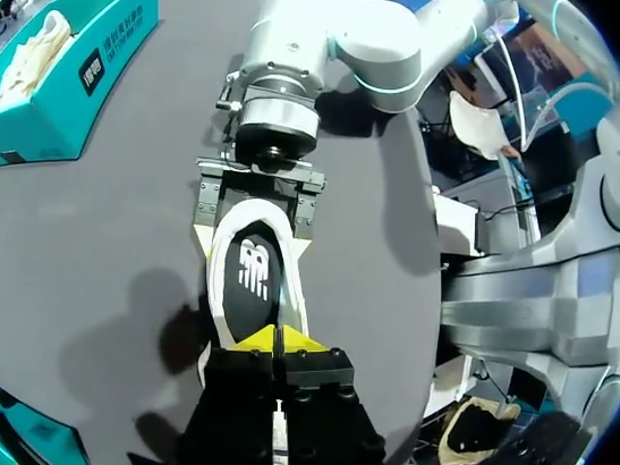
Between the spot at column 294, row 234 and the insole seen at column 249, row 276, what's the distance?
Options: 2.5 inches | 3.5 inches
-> 2.5 inches
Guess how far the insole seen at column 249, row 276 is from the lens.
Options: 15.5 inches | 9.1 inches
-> 9.1 inches
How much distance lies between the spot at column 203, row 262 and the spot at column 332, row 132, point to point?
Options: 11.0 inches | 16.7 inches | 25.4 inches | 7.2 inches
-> 11.0 inches
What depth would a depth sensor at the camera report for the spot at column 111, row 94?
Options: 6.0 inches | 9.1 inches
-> 9.1 inches
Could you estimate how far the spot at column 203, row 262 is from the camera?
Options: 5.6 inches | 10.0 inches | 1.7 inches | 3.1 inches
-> 10.0 inches
